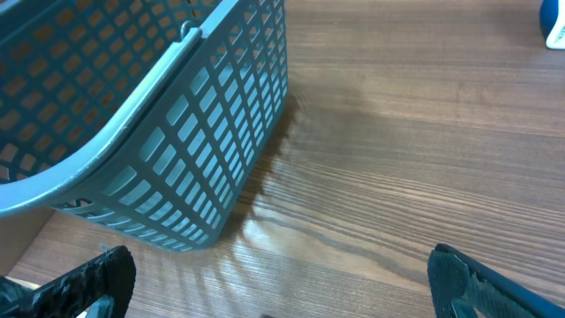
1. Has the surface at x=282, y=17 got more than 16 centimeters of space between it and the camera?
Yes.
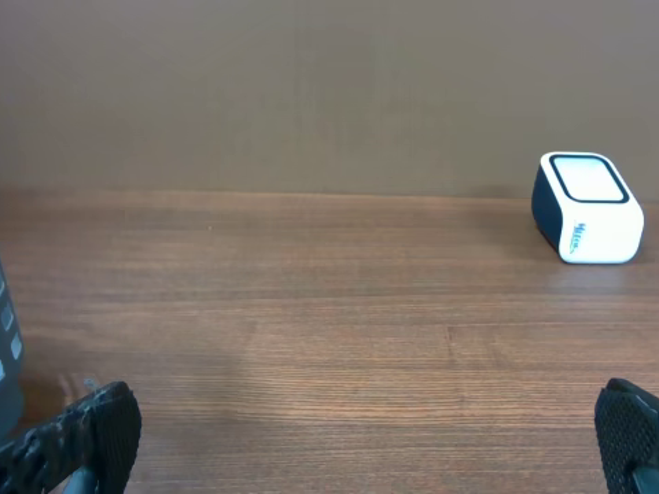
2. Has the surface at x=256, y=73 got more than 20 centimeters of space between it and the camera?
Yes.
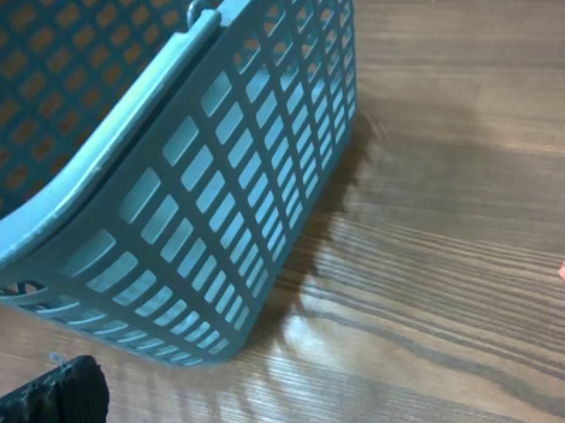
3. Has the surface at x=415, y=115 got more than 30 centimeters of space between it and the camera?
Yes.
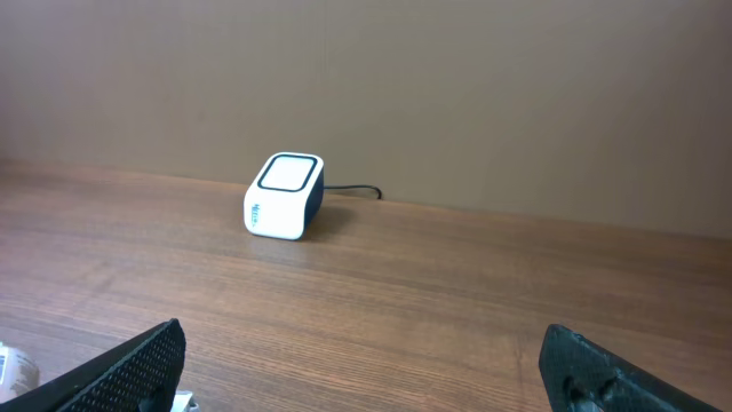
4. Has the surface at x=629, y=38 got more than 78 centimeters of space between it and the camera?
No.
